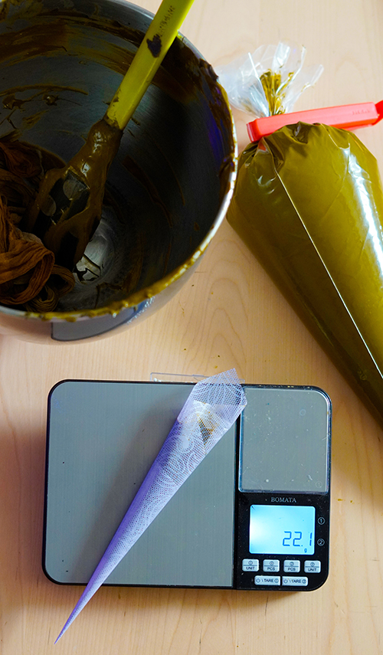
[INFO] the scale weighing platform @ (211, 509) length: 8 in.
[INFO] the rolled cellophane cone @ (172, 468) maximum length: 9 in.
[INFO] the scale lcd display @ (282, 529) measured width: 2 in.
[INFO] the scale weighing platform @ (211, 509) z-depth: 24 in.
